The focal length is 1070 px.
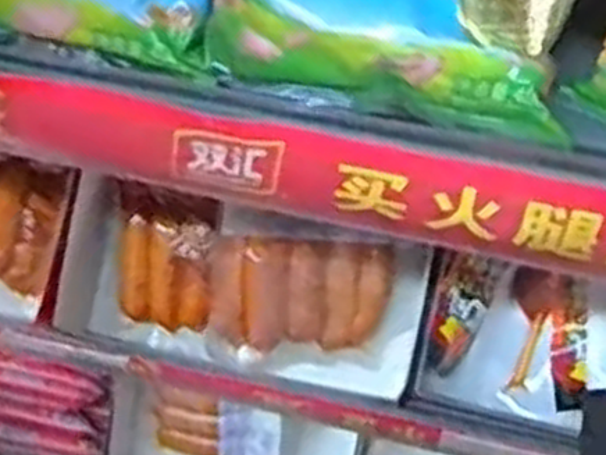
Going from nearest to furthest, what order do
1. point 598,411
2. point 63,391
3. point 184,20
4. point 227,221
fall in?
point 598,411
point 184,20
point 227,221
point 63,391

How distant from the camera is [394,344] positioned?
61.1cm

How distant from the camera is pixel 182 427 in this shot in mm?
852

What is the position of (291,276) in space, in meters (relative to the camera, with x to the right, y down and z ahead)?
(-0.006, 0.026, 0.579)

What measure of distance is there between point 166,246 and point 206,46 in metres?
0.280

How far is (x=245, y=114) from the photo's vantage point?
1.111ft

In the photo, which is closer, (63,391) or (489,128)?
(489,128)

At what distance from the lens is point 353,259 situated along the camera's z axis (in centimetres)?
58.6

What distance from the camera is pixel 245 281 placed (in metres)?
0.576

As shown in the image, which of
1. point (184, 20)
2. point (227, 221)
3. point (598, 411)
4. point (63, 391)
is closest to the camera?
point (598, 411)

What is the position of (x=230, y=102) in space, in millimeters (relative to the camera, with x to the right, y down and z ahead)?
(-23, -39, 336)

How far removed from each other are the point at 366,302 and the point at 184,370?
12.3 cm

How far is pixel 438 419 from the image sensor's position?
0.617 m

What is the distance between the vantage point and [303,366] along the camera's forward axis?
61.7 cm

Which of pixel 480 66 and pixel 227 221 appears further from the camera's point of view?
pixel 227 221

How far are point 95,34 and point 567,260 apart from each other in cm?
16.6

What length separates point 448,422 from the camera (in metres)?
0.615

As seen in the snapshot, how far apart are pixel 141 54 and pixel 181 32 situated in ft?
0.046

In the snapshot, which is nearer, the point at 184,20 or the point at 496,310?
the point at 184,20

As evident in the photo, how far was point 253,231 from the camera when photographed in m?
0.570

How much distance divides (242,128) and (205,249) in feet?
0.841

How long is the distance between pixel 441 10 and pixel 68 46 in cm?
11.5

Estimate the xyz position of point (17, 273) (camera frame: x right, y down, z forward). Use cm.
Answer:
(-16.6, 2.7, 62.2)
